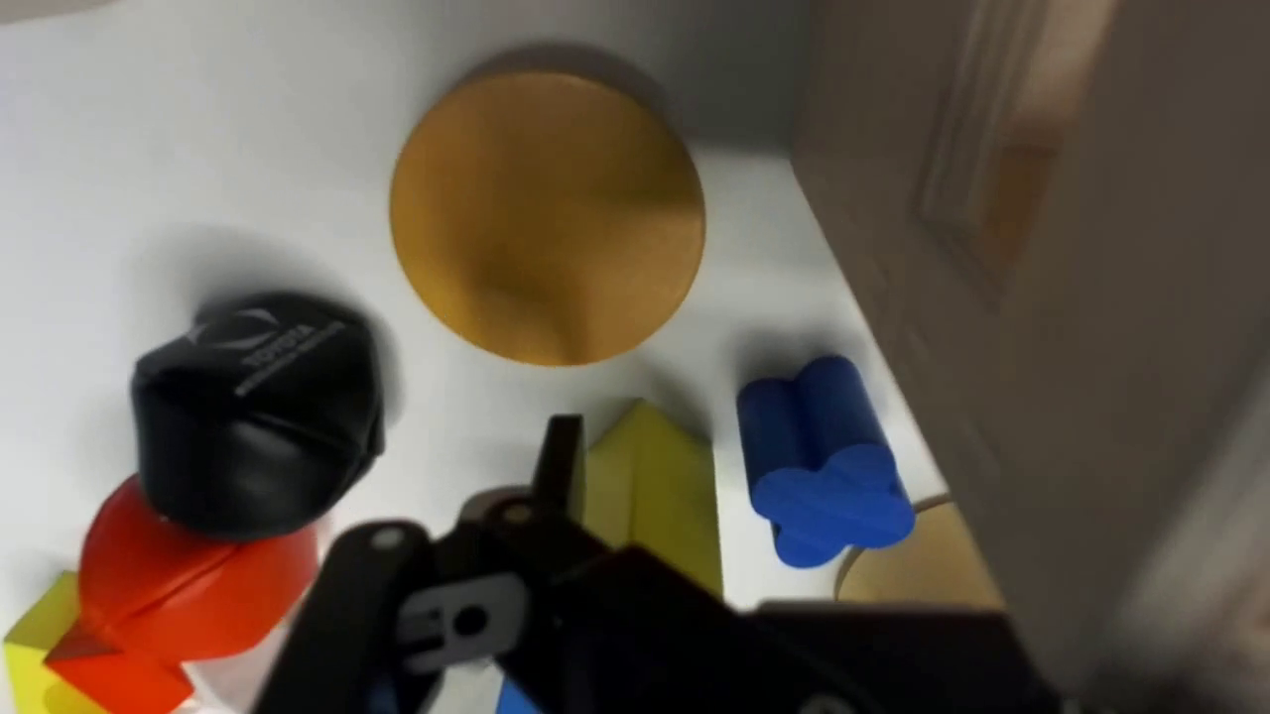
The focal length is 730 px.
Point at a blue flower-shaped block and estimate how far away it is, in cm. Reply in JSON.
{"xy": [823, 467], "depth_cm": 17.3}
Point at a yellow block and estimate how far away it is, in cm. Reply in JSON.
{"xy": [656, 497], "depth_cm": 17.9}
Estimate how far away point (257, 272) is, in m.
0.189
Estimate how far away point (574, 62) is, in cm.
16.0
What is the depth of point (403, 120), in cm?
16.7
